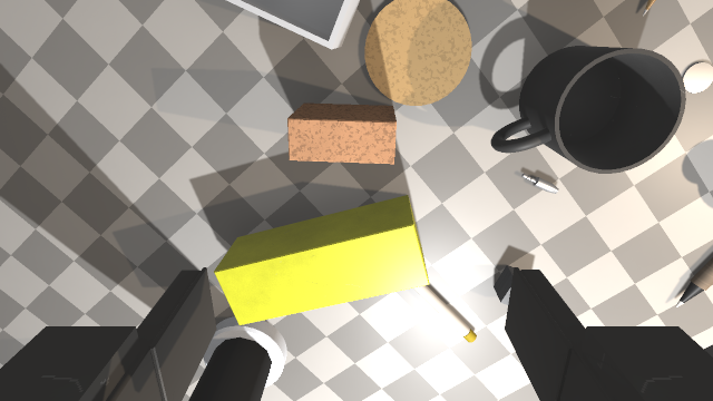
### If you measured from the camera, how much farther would the marker at (446, 313) be than the coaster at (418, 50)? (Unit: mm) Just the number.
85

### Distance from the coin at (697, 77) to the block at (323, 262)? (Unit: mm) Just the number.
343

### The plug at (541, 184) to the marker at (446, 313), how far? (Unit: mm) Just the number.
160

### Would you say point (120, 165) sits under 160 millimetres away from the camera? (Y/N)
N.

### camera distance: the box at (342, 133) less than the plug at (541, 184)? (Y/N)
Y.

### I want the depth gap: how far behind point (338, 140) is the mug at (598, 107)? (Unit: mm) Just the number.
50

### Is the coin at (697, 77) more than 800 millimetres from where the picture was taken? (Y/N)
N.

